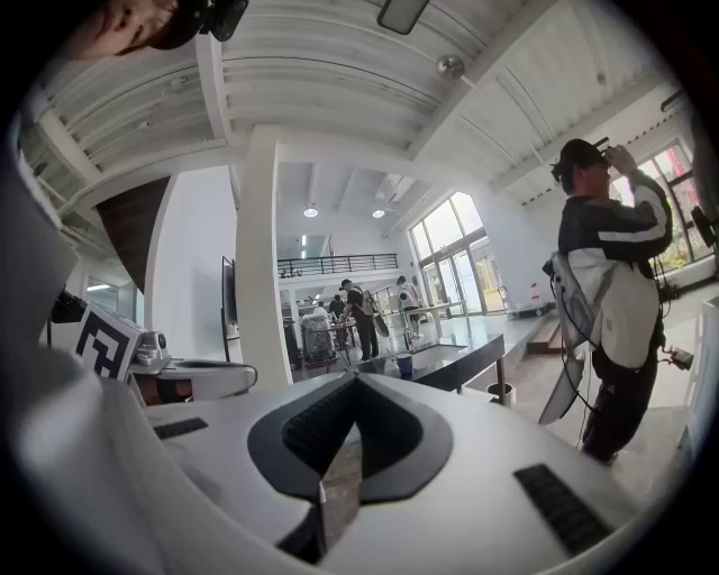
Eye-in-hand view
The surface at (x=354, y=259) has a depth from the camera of 5.3 m.
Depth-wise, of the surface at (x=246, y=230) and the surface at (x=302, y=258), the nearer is the surface at (x=246, y=230).
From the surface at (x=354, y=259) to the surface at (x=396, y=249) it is 1.5 m.
